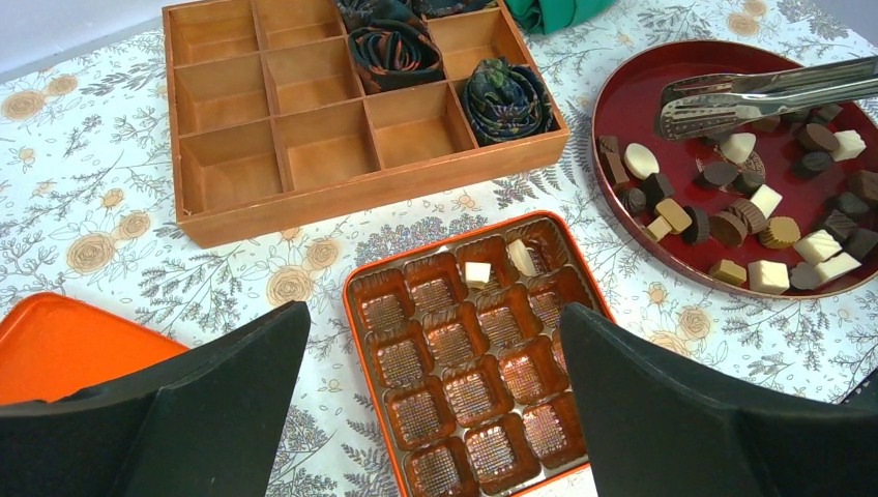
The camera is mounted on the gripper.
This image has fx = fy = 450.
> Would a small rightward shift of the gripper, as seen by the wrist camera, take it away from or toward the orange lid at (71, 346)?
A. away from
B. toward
A. away from
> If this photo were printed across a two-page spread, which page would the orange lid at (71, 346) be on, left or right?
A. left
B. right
A. left
